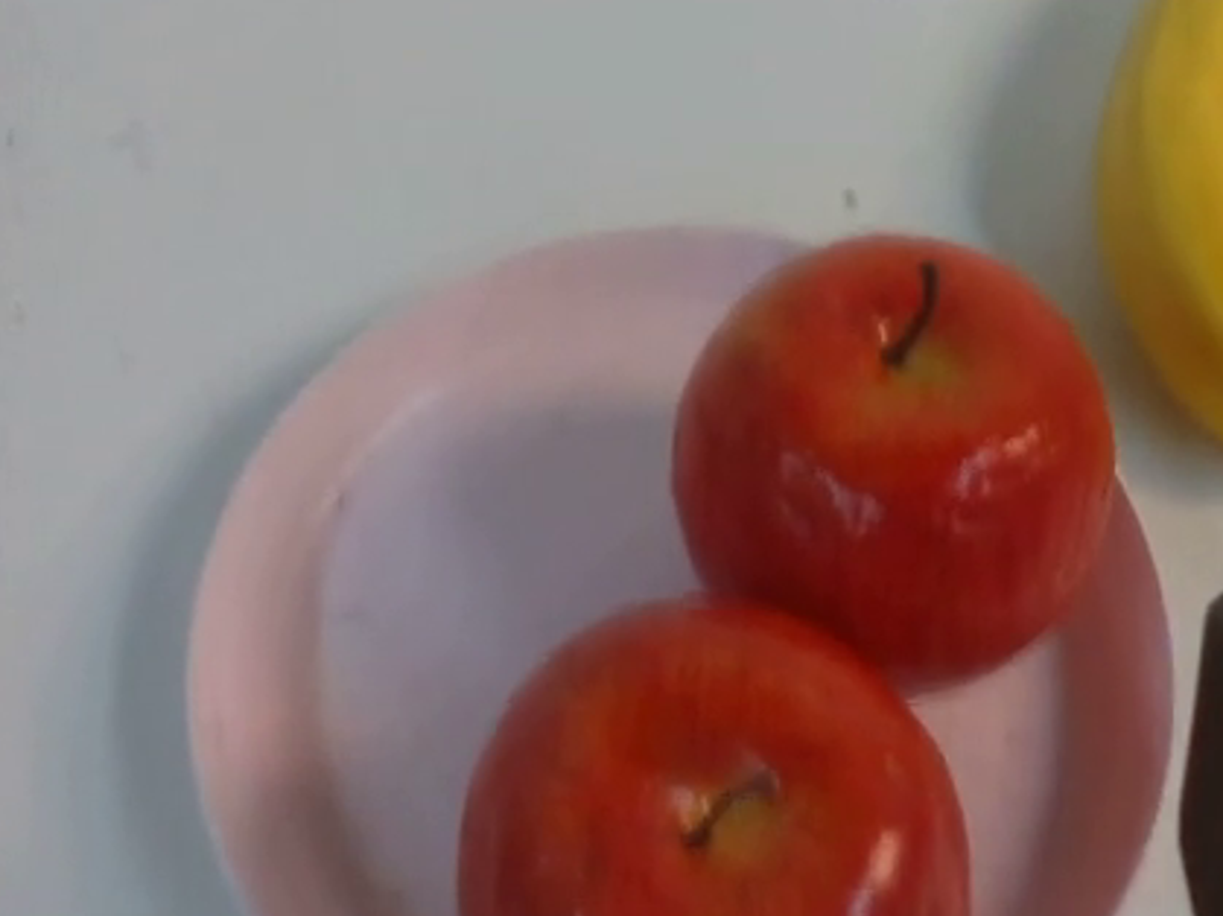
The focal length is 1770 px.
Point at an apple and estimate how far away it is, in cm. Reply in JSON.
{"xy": [719, 841], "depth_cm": 25.4}
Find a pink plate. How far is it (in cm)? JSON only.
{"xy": [459, 497], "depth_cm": 36.9}
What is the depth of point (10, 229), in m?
0.414
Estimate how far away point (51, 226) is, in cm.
41.4
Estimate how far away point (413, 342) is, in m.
0.377
